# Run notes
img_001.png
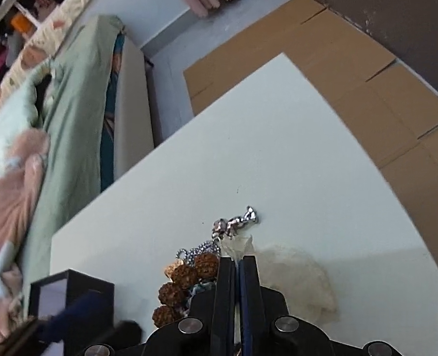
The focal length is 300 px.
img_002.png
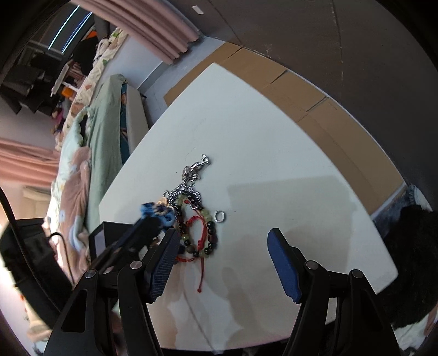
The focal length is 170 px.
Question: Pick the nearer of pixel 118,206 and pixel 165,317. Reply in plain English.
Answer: Pixel 165,317 is nearer the lens.

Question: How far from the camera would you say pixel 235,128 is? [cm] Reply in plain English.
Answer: Close to 17.9 centimetres.

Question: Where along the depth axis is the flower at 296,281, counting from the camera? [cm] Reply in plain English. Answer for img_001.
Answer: I'd estimate 17.6 centimetres.

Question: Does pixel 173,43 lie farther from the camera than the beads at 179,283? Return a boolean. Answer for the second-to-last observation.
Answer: true

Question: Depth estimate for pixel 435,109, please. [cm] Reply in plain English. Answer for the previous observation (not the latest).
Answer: 58.8 centimetres.

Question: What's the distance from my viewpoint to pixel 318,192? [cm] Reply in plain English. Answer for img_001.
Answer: The depth is 20.8 centimetres.

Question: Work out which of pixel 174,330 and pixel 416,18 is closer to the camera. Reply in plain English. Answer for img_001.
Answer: Pixel 174,330 is closer.

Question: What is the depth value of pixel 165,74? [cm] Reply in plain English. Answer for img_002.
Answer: It's roughly 127.4 centimetres from the lens.

